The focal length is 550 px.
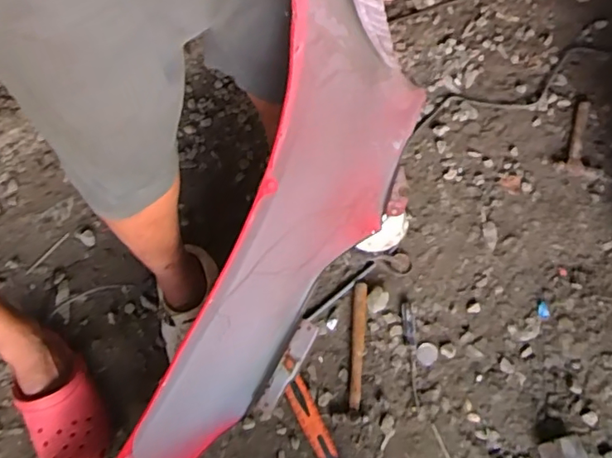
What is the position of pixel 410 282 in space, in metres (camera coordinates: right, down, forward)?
(0.199, 0.102, 1.052)

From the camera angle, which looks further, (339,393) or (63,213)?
(63,213)

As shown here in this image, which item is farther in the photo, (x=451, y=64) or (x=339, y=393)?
(x=451, y=64)

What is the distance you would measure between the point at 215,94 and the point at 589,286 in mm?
853

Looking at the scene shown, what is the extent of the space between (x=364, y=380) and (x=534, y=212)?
0.488m

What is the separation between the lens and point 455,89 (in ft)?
3.954

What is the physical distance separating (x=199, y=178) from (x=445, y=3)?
2.318 ft

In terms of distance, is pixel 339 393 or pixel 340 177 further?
pixel 339 393

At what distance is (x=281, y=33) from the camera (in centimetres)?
64.9

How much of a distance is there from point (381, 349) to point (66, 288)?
0.590 metres

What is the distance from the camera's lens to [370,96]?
840mm

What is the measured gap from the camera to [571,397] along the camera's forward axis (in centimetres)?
98.5

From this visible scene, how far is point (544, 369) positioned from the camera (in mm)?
1001

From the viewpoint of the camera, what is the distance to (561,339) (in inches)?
40.17

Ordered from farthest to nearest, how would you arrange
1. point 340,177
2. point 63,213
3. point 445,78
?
1. point 445,78
2. point 63,213
3. point 340,177

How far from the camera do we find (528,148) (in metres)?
1.158

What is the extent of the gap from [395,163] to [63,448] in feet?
2.328

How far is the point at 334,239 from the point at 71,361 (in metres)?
0.487

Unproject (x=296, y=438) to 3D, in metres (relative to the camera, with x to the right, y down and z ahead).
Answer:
(-0.017, 0.361, 0.949)

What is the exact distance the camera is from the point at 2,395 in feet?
3.132

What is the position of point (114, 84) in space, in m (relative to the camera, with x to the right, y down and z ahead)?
(-0.185, -0.140, 0.537)

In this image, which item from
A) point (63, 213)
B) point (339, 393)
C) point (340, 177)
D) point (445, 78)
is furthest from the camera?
point (445, 78)

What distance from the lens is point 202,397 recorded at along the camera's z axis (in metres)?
0.893
